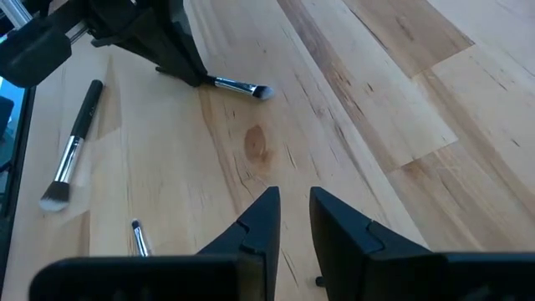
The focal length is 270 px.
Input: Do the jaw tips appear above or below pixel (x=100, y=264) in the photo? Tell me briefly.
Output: In the photo, the jaw tips are above pixel (x=100, y=264).
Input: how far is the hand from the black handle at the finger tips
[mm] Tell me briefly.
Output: Around 260mm to the black handle.
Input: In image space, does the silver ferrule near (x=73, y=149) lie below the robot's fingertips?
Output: No.
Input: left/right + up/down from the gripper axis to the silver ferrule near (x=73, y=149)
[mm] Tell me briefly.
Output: It's 204mm left and 34mm down in the gripper's frame.
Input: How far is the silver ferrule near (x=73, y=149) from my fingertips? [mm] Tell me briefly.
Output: Estimated at 253mm.
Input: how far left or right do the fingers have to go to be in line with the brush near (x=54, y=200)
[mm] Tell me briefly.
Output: Approximately 199mm left.
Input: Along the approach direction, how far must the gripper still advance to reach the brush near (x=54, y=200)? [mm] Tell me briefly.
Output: Close to 105mm.
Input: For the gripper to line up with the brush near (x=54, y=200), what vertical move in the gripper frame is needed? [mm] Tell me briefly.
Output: Should be 66mm down.
